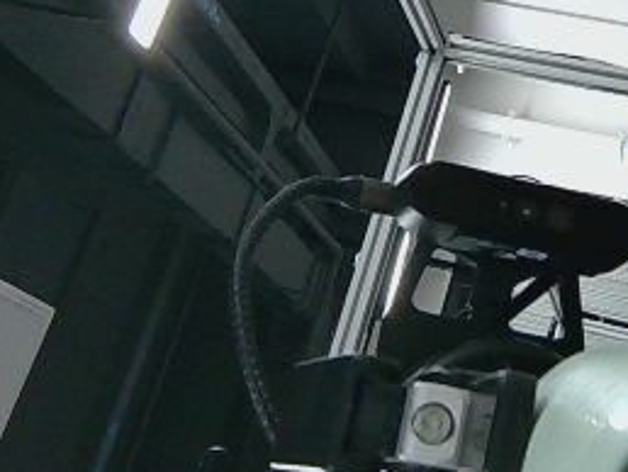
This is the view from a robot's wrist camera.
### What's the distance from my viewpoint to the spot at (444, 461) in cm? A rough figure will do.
24cm

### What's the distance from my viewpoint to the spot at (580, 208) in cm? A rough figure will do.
37cm

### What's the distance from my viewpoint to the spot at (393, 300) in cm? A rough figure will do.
40cm

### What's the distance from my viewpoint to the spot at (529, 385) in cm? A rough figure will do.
22cm

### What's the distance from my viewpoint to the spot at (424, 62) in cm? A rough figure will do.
152cm

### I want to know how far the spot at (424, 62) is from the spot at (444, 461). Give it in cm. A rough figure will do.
132cm

